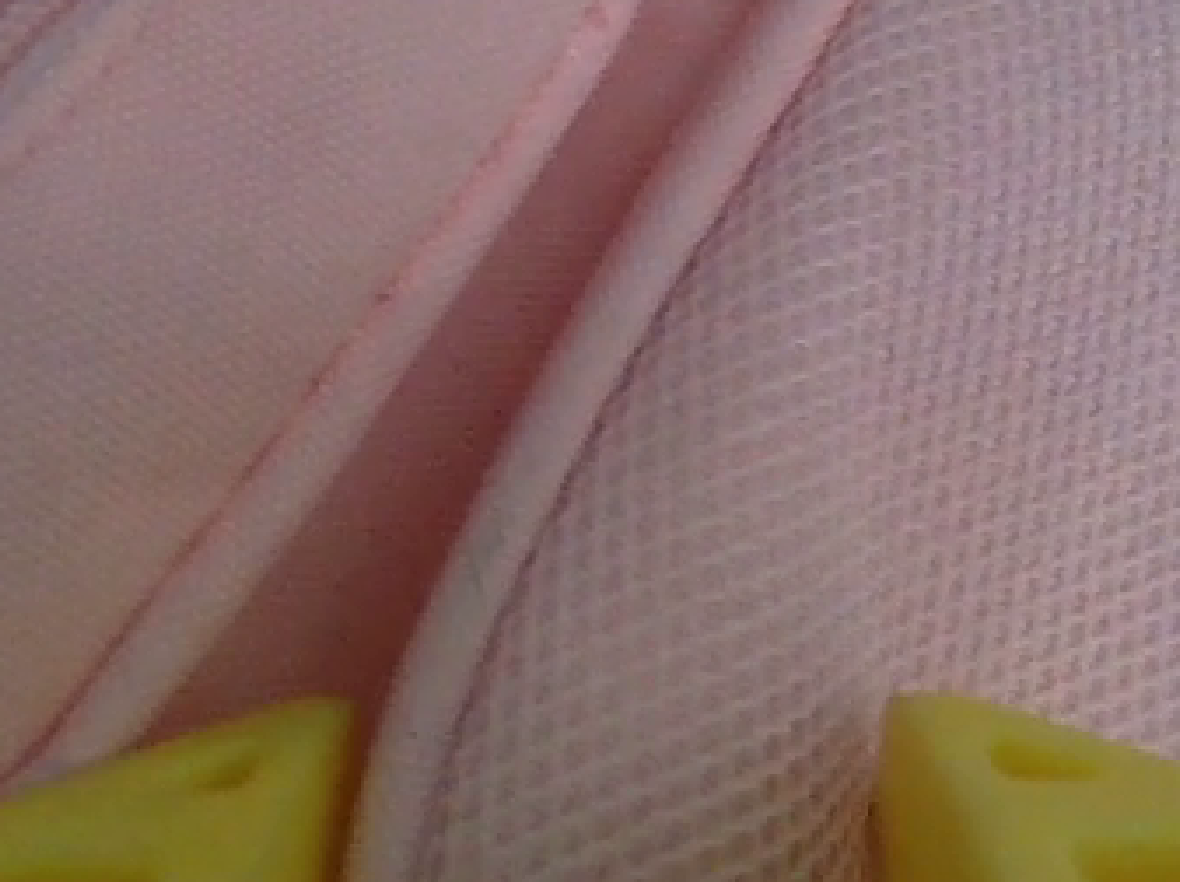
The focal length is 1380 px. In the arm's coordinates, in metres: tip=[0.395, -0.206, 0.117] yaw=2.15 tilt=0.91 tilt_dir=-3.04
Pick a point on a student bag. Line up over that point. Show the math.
Student bag: at (1160, 117)
Going straight down, the gripper lands at: (623, 765)
Gap right in the picture ≈ 0.037 m
Gap up in the picture ≈ 0.047 m
Picture right, in the arm's axes = (cos(yaw), sin(yaw)) = (cos(2.15), sin(2.15)) = (-0.547, 0.837)
Picture up, in the arm's axes = (-sin(yaw), cos(yaw)) = (-0.837, -0.547)
Move = gap right × picture right + gap up × picture up = 0.037 × (-0.547, 0.837) + 0.047 × (-0.837, -0.547) = (-0.060, 0.005) m
Goal = tip + move = (0.395, -0.206) + (-0.060, 0.005) = (0.335, -0.201) m
Length of the move = √((-0.060)² + 0.005²) = 0.060 m
Lined up already (within 0.02 m)? 0.060 ≥ 0.02, so no
